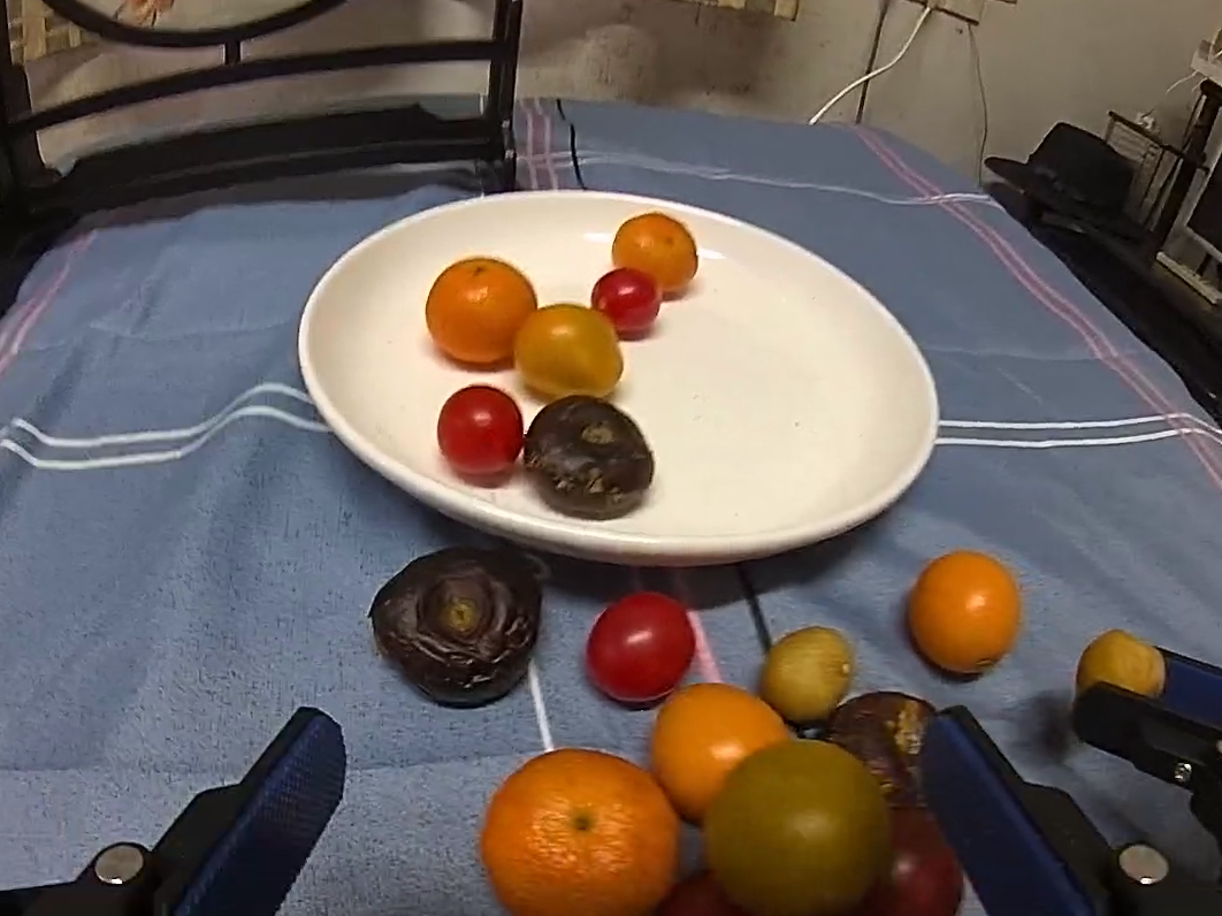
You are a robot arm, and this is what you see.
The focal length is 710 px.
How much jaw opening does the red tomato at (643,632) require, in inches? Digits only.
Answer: 1.1
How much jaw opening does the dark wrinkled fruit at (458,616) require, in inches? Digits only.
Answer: 1.7
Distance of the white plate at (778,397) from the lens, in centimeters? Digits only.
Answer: 29.7
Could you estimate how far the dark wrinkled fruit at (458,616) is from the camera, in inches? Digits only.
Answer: 7.2
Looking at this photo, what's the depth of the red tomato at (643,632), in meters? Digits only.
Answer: 0.184
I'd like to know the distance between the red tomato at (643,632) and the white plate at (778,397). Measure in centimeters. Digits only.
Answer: 15.2
